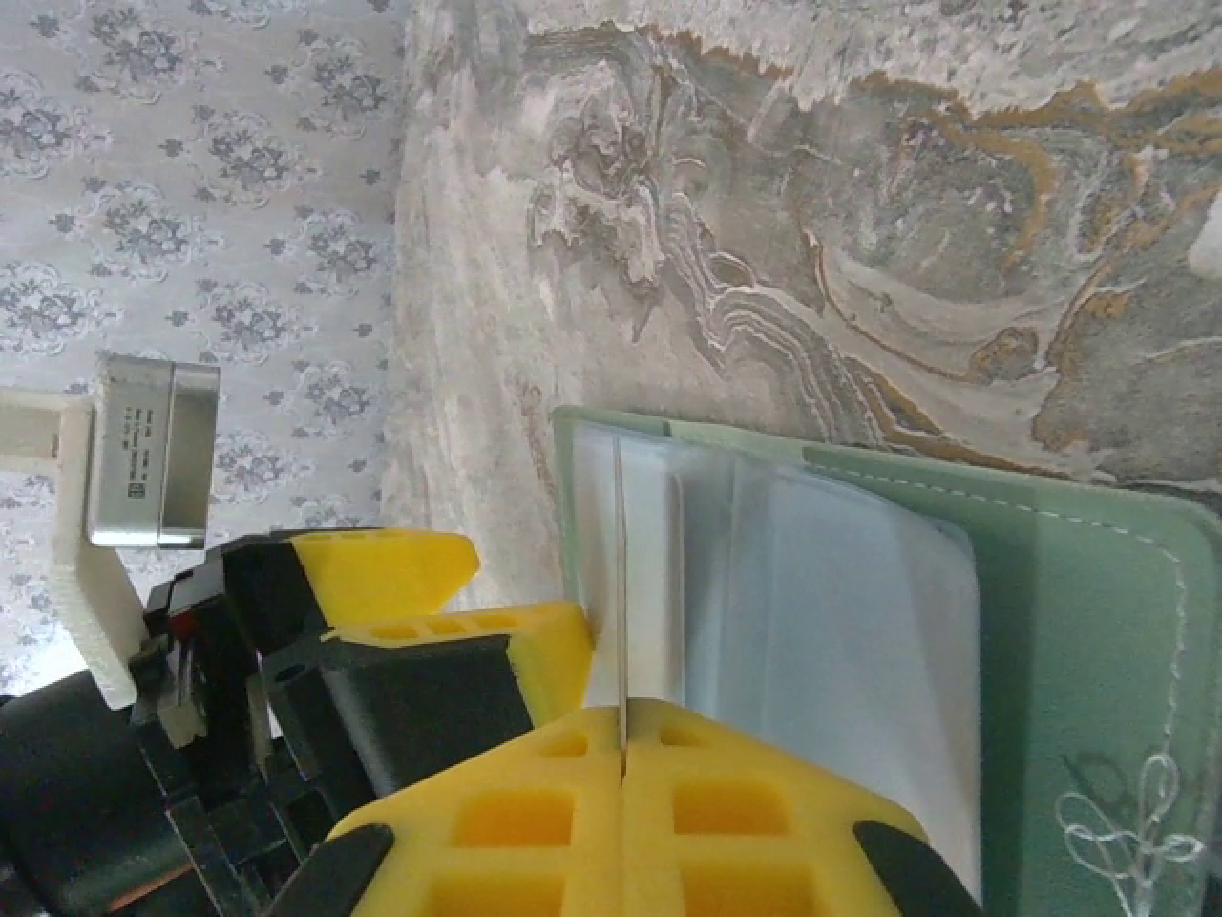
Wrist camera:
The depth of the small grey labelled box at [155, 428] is 16.6cm.
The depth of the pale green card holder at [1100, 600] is 8.0cm.
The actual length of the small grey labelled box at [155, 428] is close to 4.2cm.
